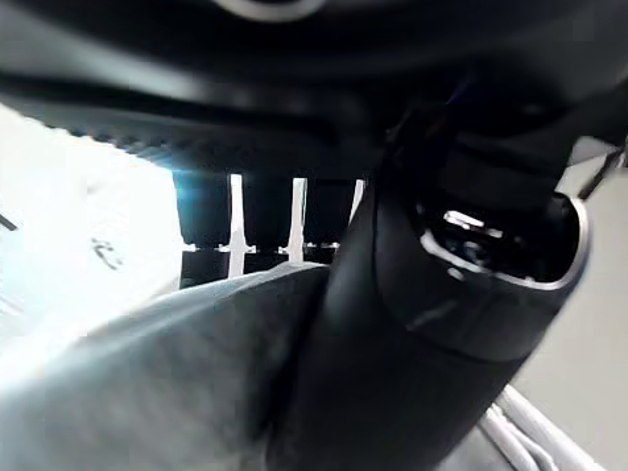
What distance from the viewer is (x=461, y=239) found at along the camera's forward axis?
0.199ft

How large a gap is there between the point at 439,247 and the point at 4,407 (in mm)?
94

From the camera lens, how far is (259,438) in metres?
0.10

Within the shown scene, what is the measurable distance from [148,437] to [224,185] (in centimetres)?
6.8

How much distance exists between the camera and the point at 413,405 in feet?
0.23

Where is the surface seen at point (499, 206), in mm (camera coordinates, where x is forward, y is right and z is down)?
(63, 29, -5)

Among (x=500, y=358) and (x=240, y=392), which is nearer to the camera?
(x=500, y=358)

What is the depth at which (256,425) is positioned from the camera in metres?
0.09

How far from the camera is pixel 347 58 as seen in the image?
0.183 feet

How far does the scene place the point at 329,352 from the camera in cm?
7.4

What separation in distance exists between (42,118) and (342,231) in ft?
0.29

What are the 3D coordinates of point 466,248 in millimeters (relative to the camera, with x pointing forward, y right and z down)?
(60, 23, 2)

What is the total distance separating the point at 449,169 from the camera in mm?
61

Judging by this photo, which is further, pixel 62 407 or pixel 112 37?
pixel 62 407

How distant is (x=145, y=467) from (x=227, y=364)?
2.9 centimetres

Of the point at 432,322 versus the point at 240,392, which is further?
the point at 240,392

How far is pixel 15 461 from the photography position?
80 millimetres

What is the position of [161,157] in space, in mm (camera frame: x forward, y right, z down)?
(79, -30, -15)

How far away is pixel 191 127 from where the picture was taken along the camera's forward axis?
0.07m

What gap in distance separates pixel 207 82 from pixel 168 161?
27 millimetres
